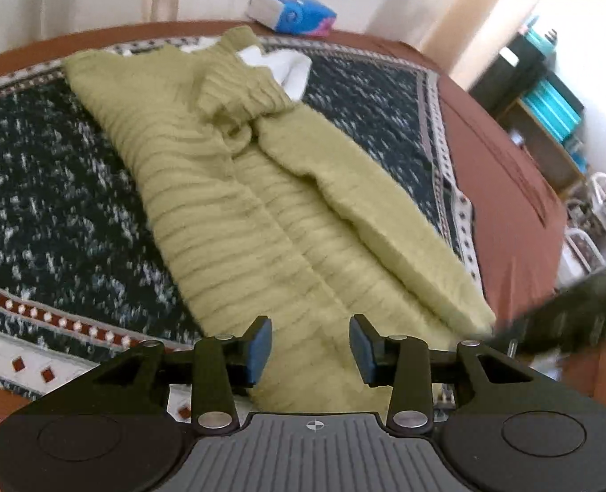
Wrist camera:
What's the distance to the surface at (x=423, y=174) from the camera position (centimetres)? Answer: That's 36.9 centimetres.
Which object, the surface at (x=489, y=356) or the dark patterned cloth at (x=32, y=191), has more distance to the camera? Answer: the dark patterned cloth at (x=32, y=191)
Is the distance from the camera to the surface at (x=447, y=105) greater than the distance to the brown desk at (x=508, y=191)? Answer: Yes.
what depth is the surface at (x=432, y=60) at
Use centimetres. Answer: About 81.4 centimetres.
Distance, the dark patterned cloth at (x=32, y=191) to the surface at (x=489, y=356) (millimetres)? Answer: Straight line: 275 millimetres.
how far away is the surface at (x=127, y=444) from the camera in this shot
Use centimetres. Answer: It's about 4.9 centimetres away.
